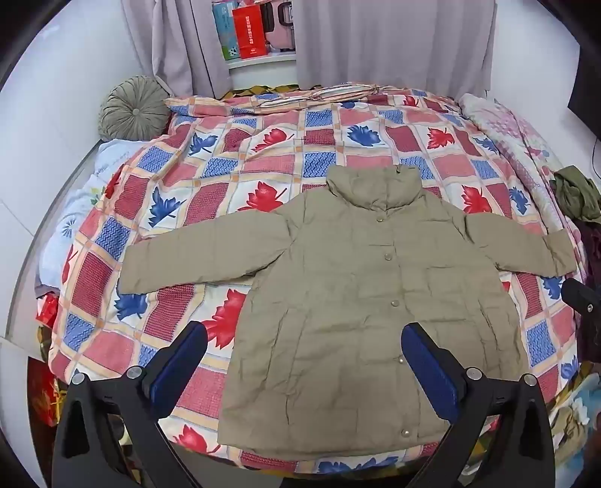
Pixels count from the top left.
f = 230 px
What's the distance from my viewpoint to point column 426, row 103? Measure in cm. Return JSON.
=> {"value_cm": 76.5}
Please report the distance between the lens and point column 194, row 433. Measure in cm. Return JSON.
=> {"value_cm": 28.4}
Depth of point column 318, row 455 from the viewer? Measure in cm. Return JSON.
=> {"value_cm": 24.3}
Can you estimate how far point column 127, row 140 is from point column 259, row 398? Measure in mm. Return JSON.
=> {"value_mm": 991}
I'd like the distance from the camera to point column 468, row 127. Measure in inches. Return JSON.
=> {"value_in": 27.2}
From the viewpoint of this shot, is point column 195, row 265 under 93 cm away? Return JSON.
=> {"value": true}
